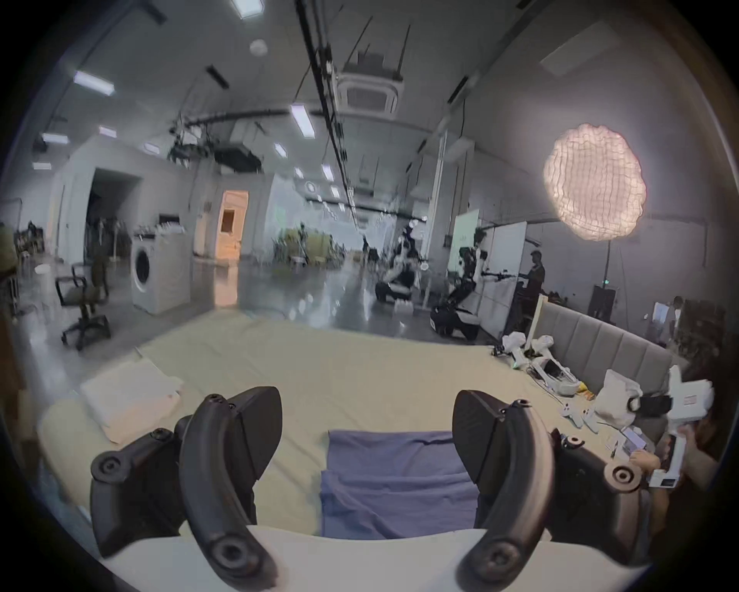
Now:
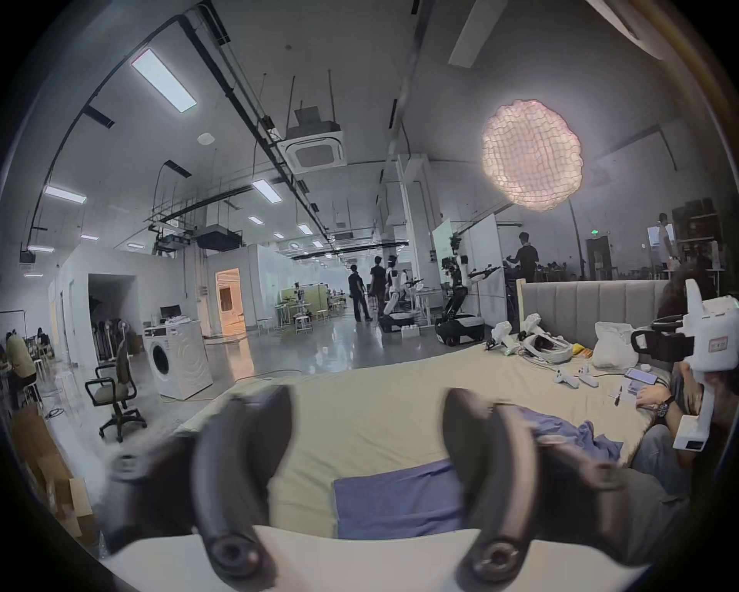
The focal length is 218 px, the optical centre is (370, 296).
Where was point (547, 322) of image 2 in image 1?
[557, 349]
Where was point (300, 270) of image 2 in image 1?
[308, 213]
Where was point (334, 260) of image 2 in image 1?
[345, 214]
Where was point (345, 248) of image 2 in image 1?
[360, 206]
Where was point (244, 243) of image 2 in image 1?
[262, 170]
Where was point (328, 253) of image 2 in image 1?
[342, 205]
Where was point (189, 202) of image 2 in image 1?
[218, 113]
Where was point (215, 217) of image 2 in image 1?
[241, 135]
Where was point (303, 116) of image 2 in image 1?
[364, 61]
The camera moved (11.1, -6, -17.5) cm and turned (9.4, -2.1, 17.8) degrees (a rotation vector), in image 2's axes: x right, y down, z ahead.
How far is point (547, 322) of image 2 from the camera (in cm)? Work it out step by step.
In image 1: (557, 349)
Lens distortion: too large to triangulate
Depth: about 104.9 cm
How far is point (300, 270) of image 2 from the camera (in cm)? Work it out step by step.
In image 1: (308, 213)
Lens distortion: small
With the camera's turn undone = (308, 213) rotated by (-9.4, 2.1, -17.8) degrees = (303, 272)
Disparity in x = 303 - 300 = 3 px, too small to triangulate
Depth: about 789.5 cm
